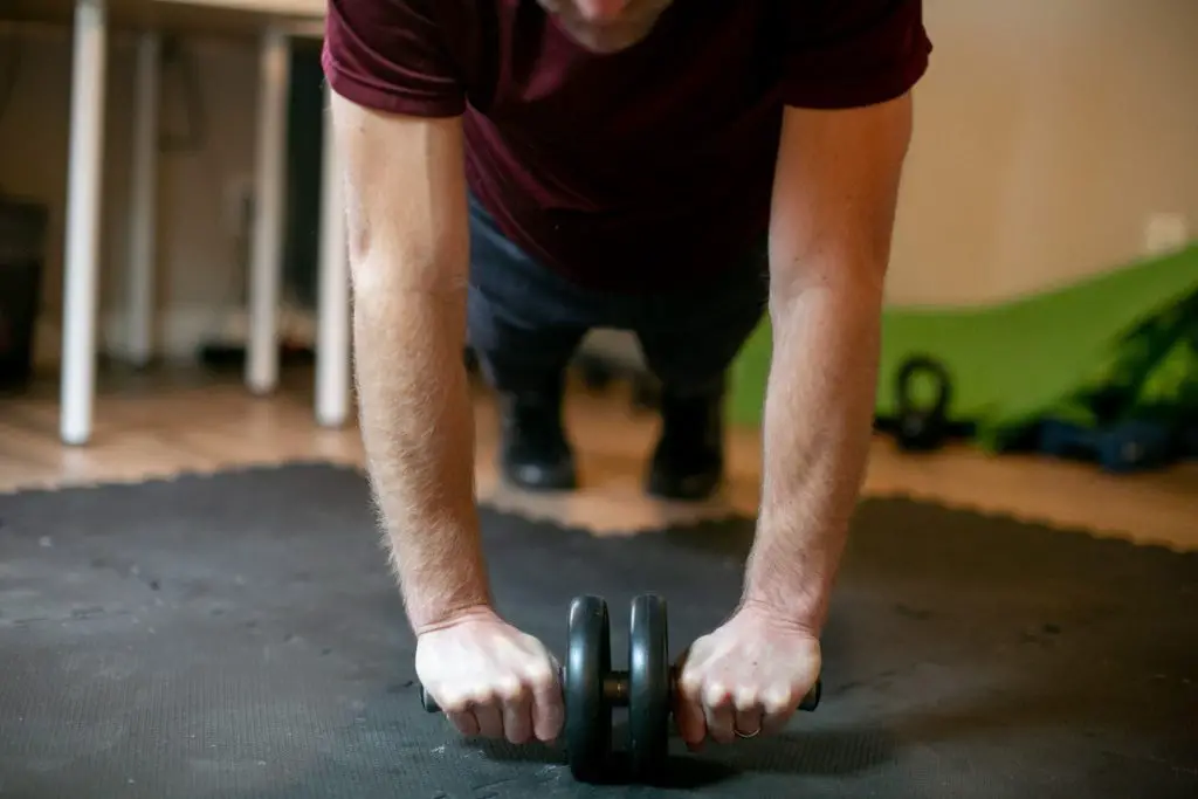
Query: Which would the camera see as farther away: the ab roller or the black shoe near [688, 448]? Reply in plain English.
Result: the black shoe
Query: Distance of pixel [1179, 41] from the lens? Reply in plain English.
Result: The camera is 3.04 m from pixel [1179, 41].
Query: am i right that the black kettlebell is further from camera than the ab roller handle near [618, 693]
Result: yep
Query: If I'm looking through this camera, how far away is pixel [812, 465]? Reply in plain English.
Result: I'd say 1.45 m.
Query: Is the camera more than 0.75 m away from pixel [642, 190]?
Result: yep
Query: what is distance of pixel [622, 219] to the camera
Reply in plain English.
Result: 1.86 m or so.
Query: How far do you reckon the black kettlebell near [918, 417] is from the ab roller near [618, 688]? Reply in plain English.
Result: approx 1.59 m
